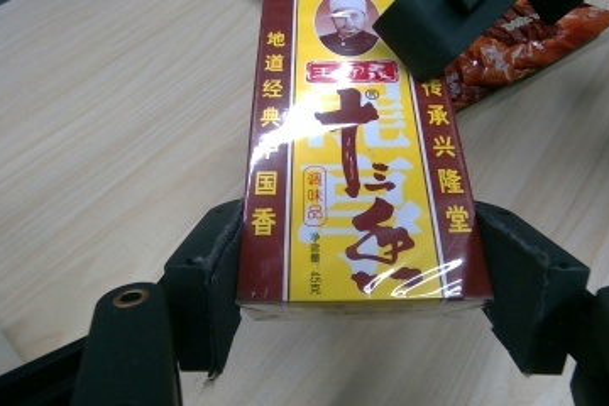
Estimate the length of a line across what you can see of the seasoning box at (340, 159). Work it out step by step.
Real size ~ 5.0 cm
Edges: (249, 159), (462, 159)
Size in the image = 462 - 249 = 213 px
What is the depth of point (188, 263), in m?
0.064
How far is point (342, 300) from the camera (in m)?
0.073
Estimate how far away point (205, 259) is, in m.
0.064
